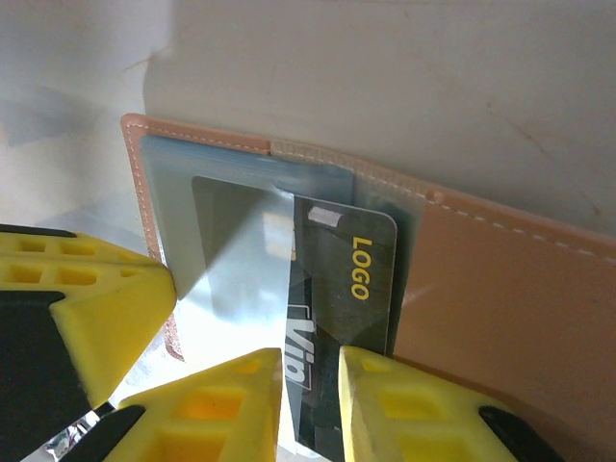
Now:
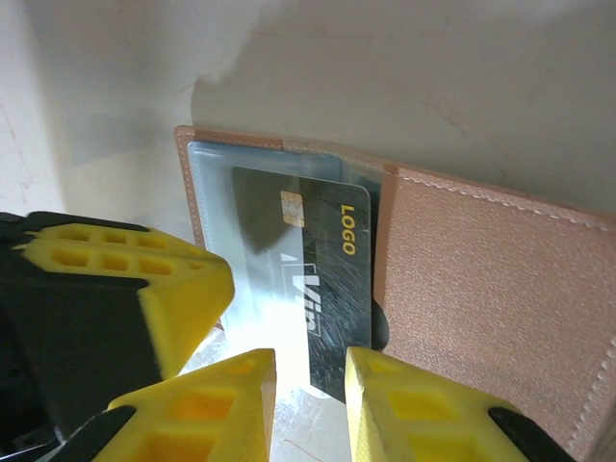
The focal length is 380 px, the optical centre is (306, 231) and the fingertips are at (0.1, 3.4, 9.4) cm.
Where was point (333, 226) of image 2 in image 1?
[339, 263]
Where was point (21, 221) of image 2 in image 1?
out of view
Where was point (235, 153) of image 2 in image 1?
[203, 157]
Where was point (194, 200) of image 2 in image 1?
[149, 210]
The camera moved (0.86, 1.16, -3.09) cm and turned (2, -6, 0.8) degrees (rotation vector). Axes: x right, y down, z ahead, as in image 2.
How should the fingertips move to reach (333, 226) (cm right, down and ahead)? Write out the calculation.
Match in image 1: (339, 263)
Lens distortion: small
Corrected for the turn = (339, 263) rotated by (-2, 6, -0.8) degrees = (380, 276)
Disparity in y = 276 − 226 = 50 px
Pixels from centre = 276 − 231 = 45 px
Depth = (focal length × move down − pixels from centre × move ahead) / disparity = (380 × 1.16 − 45 × (-3.09)) / 50 = (440.8 − (-139.05)) / 50 = 579.85 / 50 = 11.6 cm
Right of the camera = (x − centre x) × depth / focal length = (333 − 306) × 11.6 / 380 = 0.8 cm
Down from the camera = (y − centre y) × depth / focal length = (226 − 231) × 11.6 / 380 = -0.2 cm
From the fingertips = (right, down, depth) − fingertips = (0.8, -0.2, 11.6) − (0.1, 3.4, 9.4) = (0.7, -3.6, 2.2) cm
Between the fingers? no
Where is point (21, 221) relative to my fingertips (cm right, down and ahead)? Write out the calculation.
Match in image 1: out of view, so can't triangulate
Depth by eye ≈ 12.4 cm
Right of the camera = (x − centre x) × depth / focal length = (21 − 306) × 12.4 / 380 = -9.3 cm
Down from the camera = (y − centre y) × depth / focal length = (221 − 231) × 12.4 / 380 = -0.3 cm
From the fingertips = (right, down, depth) − fingertips = (-9.3, -0.3, 12.4) − (0.1, 3.4, 9.4) = (-9.4, -3.7, 3.0) cm
Between the fingers? no
